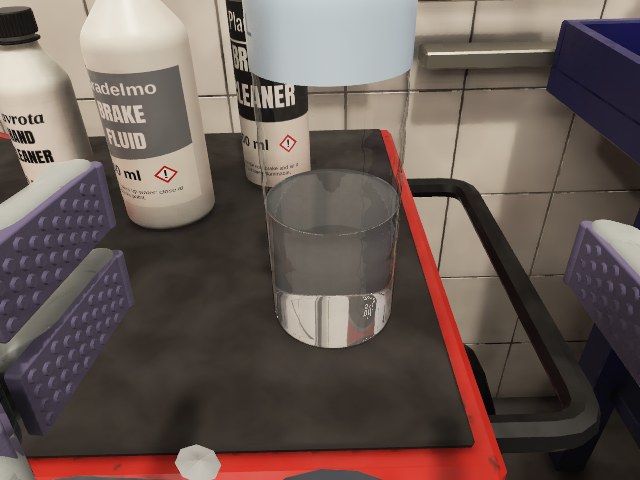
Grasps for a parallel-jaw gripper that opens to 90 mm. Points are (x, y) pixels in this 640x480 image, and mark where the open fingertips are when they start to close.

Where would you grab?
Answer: [[260, 242], [405, 241]]

